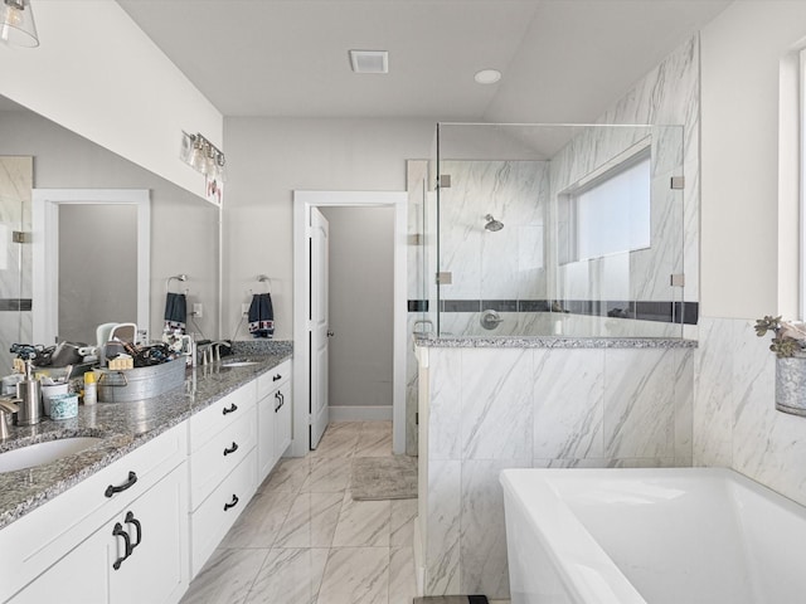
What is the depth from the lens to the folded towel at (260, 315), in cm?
364.1
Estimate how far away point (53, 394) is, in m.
1.697
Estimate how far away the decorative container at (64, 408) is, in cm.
169.4
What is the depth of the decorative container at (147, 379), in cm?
201.0
